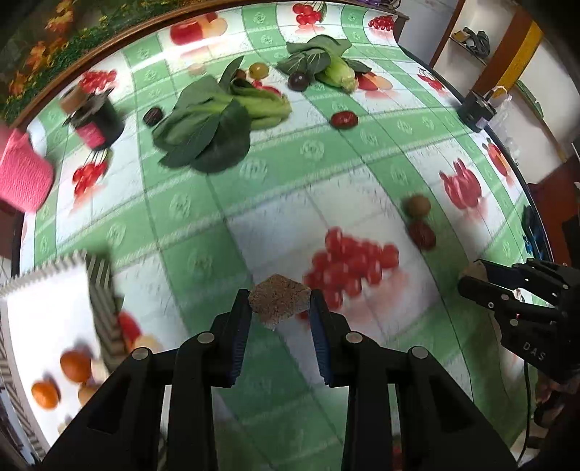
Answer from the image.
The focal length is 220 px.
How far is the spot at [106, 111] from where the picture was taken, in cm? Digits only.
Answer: 15.9
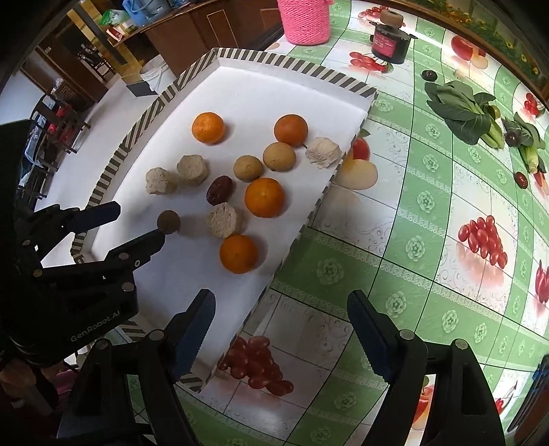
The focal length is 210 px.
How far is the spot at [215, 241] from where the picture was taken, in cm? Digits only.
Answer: 18.1
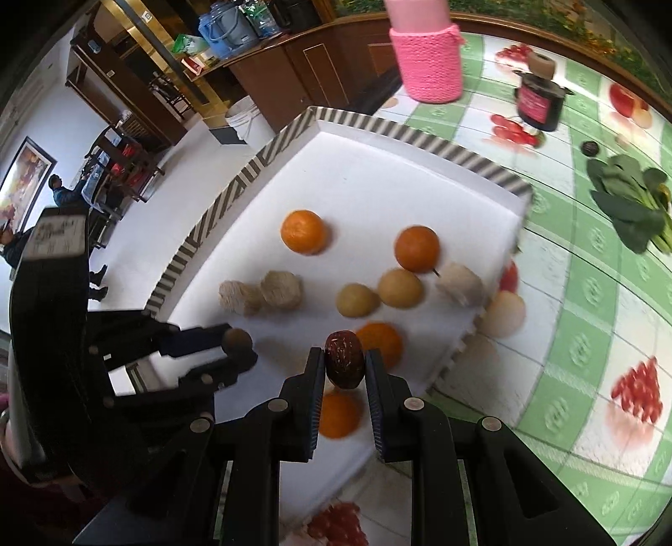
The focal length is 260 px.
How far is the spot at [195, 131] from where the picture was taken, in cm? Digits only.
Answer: 232.2
